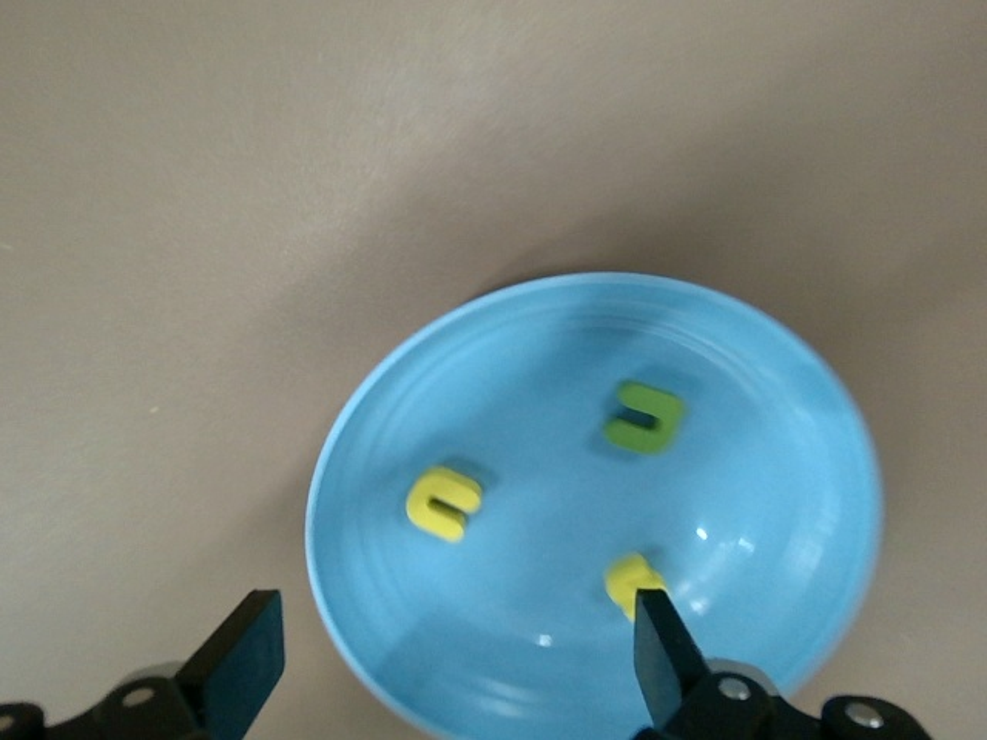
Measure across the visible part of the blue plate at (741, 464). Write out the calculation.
Physical span: about 19.3 cm
Edges: (307, 506), (882, 506)
Span in pixels = 882 - 307 = 575 px
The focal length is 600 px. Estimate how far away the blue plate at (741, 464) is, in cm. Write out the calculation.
Depth = focal length * physical span / span in pixels = 600 * 19.3 / 575 = 20.1 cm
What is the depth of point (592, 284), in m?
0.178
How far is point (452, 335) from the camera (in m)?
0.187
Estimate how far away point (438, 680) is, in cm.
23.1
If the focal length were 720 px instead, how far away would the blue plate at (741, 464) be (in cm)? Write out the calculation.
Depth = focal length * physical span / span in pixels = 720 * 19.3 / 575 = 24.2 cm
